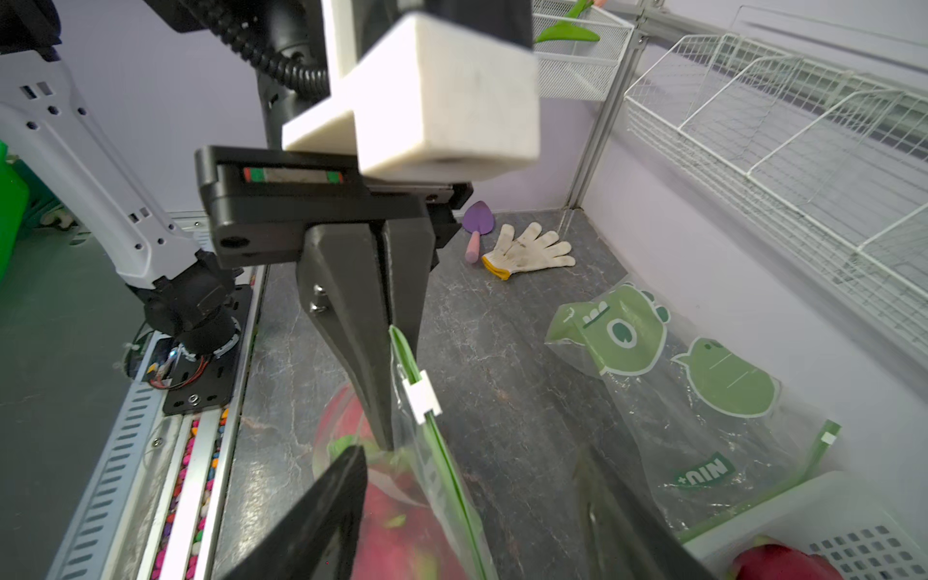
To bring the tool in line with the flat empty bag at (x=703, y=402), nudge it right.
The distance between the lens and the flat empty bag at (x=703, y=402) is 392 mm.
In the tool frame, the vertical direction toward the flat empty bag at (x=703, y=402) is down.
